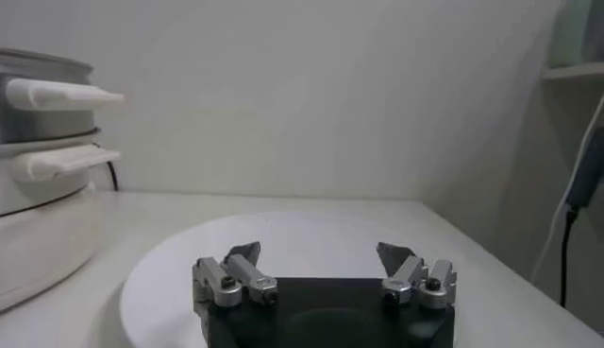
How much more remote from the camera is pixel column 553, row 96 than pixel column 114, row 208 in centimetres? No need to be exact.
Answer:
9
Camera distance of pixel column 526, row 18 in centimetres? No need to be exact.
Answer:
58
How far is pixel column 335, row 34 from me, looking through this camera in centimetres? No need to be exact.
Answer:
57
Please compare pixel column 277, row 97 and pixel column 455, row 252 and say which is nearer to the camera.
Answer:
pixel column 455, row 252
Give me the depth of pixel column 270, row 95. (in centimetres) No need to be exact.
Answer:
59
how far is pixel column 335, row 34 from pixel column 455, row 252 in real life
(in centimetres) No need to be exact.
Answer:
42
